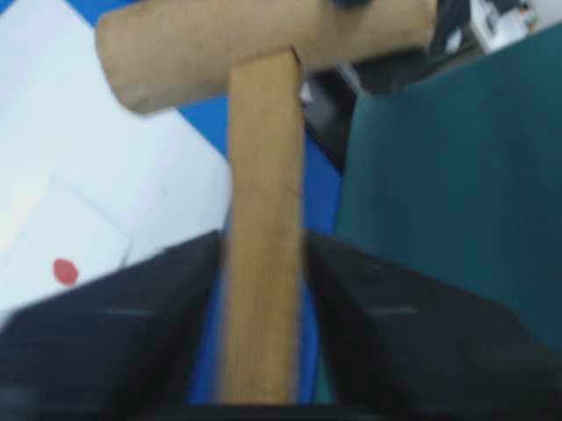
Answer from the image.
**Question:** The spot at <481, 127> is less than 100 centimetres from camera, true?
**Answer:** Yes.

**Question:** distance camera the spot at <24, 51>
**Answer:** 40.0 centimetres.

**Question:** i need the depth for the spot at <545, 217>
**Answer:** 40.4 centimetres.

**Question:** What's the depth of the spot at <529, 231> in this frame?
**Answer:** 41.1 centimetres.

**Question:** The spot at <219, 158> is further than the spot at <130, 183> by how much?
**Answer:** 9.8 centimetres.

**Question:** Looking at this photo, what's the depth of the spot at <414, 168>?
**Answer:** 53.2 centimetres.

